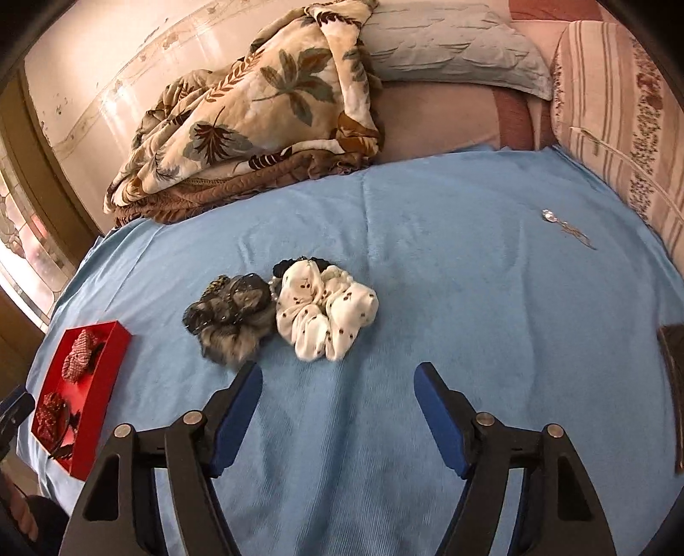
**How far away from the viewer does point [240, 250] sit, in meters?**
0.346 meters

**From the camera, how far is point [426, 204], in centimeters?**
31.0 centimeters

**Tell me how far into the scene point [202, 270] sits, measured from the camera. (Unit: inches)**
13.4 inches

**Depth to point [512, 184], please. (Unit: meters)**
0.299 meters

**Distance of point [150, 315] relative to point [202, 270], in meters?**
0.105 meters

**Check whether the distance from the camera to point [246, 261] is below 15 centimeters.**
no

